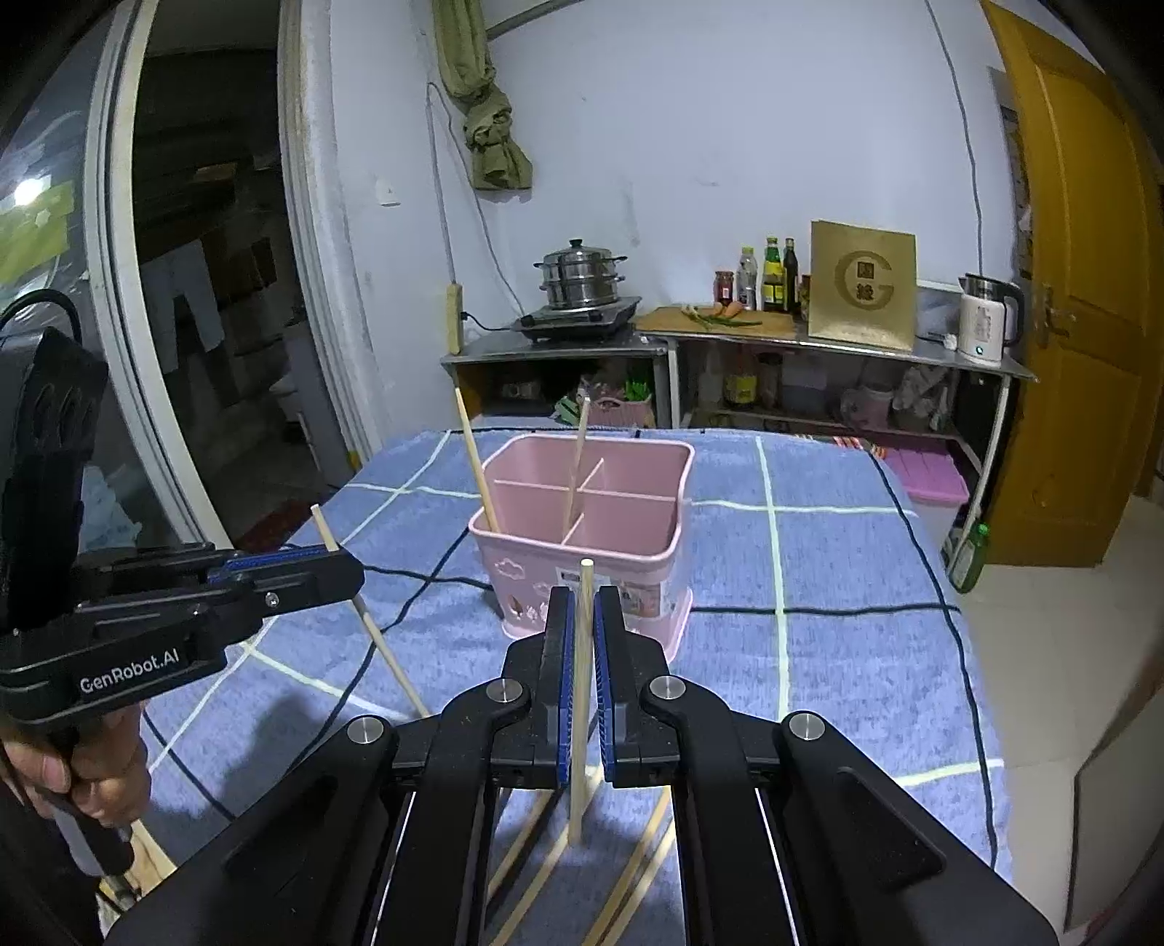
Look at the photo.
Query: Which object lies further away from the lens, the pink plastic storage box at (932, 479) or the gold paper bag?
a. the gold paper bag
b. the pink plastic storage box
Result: b
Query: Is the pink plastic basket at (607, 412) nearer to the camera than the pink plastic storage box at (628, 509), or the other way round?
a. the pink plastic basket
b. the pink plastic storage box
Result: b
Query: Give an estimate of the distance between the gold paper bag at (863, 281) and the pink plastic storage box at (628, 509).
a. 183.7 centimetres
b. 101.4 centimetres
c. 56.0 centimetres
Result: b
